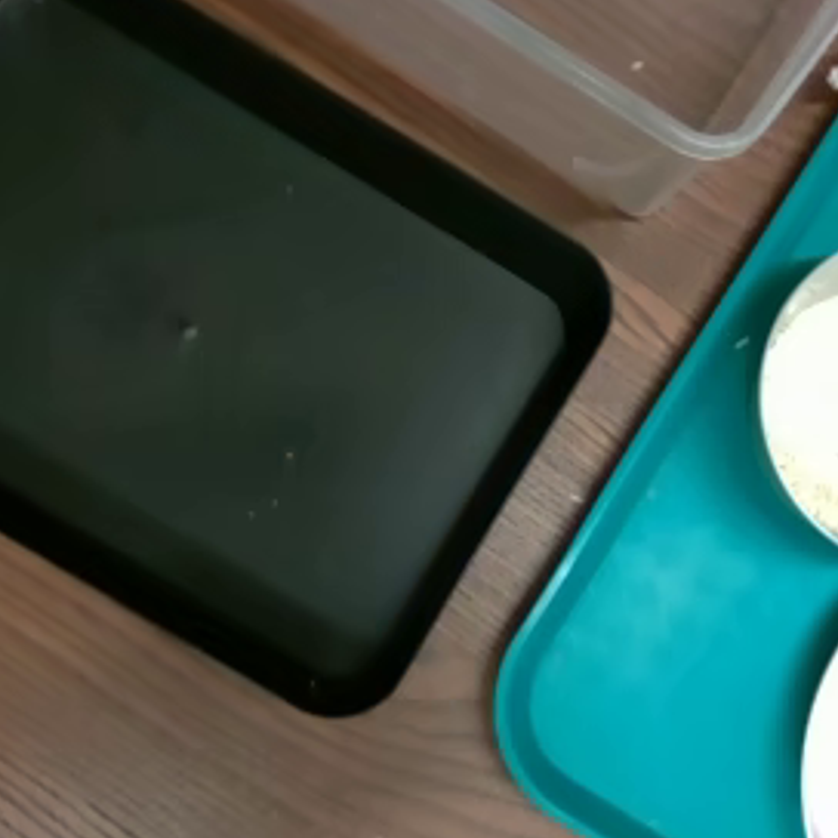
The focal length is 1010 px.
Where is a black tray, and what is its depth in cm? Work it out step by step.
Pixel: (87, 266)
Opposite edges: (10, 534), (287, 68)
Apparent span = √((287 − 10)² + (534 − 68)²) = 542 px
Actual span ≈ 20.1 cm
Distance from the camera = focal length × actual span / apparent span = 1010 × 20.1 / 542 = 37.5 cm
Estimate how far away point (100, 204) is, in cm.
37.2
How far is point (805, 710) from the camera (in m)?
0.386
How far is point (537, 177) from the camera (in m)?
0.387
